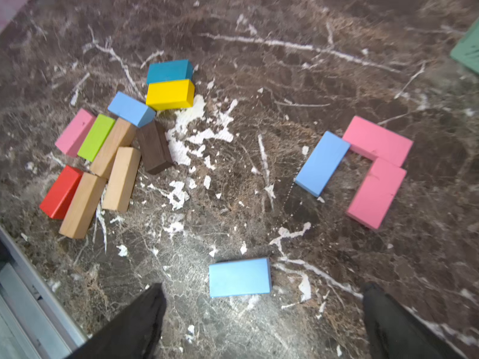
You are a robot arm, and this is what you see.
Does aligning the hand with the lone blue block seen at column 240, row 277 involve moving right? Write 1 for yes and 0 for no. 0
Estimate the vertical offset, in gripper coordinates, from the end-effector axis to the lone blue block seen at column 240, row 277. 0.079 m down
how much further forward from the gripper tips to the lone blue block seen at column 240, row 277 0.074 m
